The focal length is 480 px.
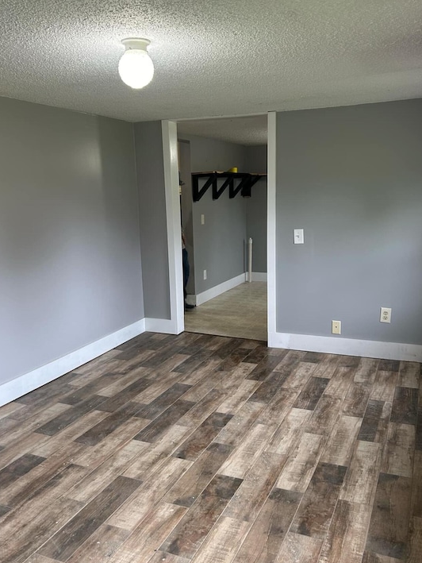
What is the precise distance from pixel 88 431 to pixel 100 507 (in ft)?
2.50

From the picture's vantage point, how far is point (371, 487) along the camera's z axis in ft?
7.62

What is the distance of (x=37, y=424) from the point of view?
10.0ft

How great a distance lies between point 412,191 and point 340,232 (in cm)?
64

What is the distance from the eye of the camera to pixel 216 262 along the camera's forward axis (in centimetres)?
660

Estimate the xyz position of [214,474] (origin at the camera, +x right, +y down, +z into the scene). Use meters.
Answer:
(0.02, 0.99, 2.46)

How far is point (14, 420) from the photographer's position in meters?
3.11

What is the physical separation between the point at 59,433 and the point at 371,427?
1.90 m

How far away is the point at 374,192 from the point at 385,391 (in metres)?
1.56

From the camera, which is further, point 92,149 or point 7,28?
point 92,149

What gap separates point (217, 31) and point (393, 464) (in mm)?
2267

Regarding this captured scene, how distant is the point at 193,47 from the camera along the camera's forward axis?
2168 mm

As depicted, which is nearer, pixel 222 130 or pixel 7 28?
pixel 7 28

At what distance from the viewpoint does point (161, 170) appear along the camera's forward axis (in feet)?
14.9

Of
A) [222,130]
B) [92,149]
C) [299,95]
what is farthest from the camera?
[222,130]

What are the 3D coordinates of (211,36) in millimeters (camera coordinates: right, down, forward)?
(2, -1054, 2022)

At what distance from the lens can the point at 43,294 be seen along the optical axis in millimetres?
3579

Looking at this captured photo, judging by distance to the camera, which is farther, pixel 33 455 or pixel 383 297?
pixel 383 297

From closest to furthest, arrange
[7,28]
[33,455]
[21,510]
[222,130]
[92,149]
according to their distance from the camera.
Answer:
[7,28], [21,510], [33,455], [92,149], [222,130]

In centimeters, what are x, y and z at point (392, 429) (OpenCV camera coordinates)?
(109, 88, 286)

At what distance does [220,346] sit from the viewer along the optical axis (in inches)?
176

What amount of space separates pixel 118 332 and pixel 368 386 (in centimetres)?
229

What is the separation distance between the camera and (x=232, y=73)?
2.69 m
